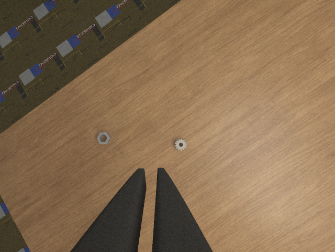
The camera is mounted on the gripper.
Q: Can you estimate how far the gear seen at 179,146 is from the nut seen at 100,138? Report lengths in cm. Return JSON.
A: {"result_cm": 17.5}
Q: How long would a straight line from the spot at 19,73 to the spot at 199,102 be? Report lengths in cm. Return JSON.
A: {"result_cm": 147.6}
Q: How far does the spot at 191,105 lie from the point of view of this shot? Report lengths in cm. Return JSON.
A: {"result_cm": 40.9}
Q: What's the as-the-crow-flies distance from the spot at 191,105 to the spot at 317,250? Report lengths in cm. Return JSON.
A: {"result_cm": 37.4}
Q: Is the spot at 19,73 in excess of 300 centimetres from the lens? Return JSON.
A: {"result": false}
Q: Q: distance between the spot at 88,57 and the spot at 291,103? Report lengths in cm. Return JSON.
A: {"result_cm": 125.9}
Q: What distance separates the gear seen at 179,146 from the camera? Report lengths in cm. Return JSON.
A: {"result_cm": 39.6}
